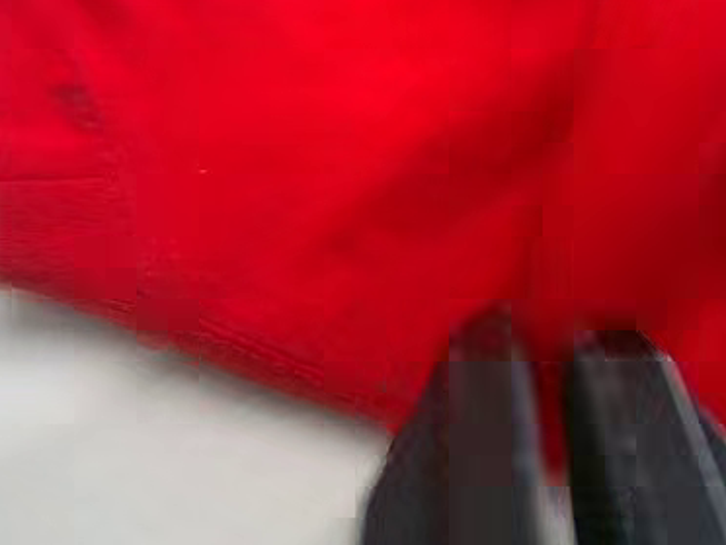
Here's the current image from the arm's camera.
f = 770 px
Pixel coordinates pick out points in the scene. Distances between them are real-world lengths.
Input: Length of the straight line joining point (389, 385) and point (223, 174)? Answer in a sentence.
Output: The segment joining point (389, 385) and point (223, 174) has a length of 3.8 cm.
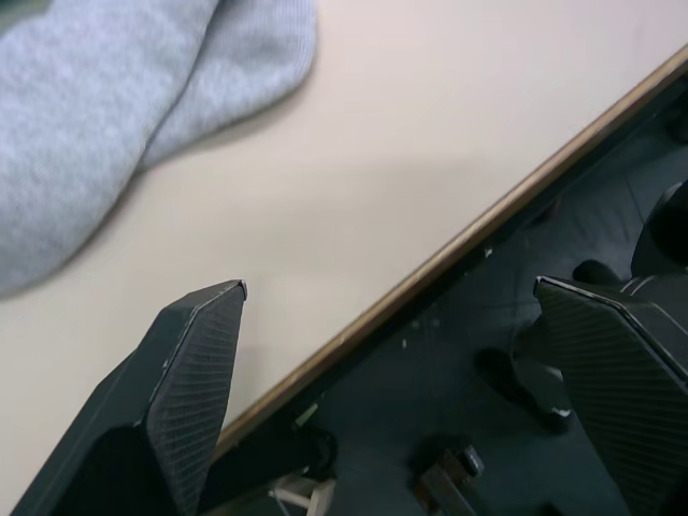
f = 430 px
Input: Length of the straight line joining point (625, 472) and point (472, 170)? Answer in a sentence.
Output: The segment joining point (625, 472) and point (472, 170) has a length of 8.7 cm.
